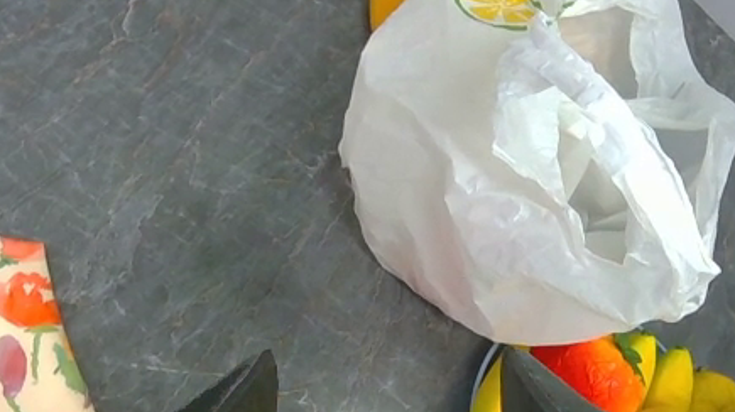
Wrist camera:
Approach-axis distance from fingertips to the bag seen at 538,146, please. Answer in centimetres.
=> About 15.6 cm.
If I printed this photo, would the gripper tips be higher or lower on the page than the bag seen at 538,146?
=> In the photo, the gripper tips appear lower than the bag seen at 538,146.
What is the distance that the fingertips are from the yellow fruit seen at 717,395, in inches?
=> It measures 15.9 in.
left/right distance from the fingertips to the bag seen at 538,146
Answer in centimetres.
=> Around 6.6 cm right.
